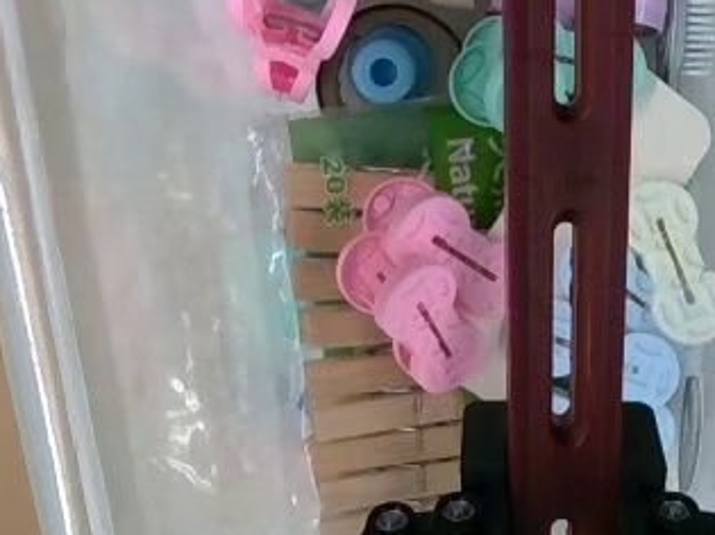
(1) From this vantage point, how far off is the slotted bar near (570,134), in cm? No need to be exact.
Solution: 14 centimetres.
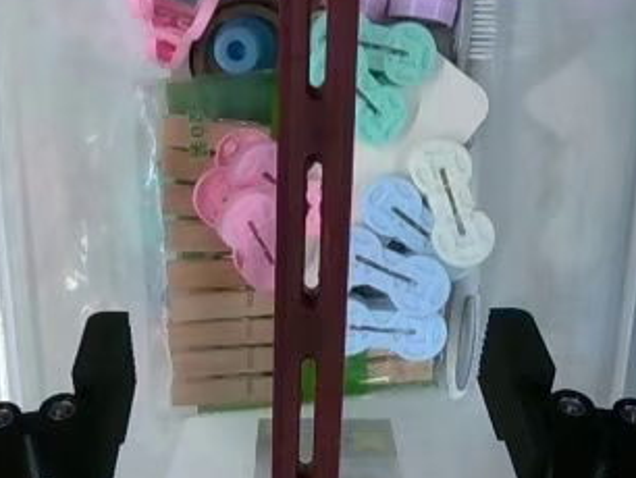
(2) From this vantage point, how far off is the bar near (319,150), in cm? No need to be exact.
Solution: 20 centimetres.
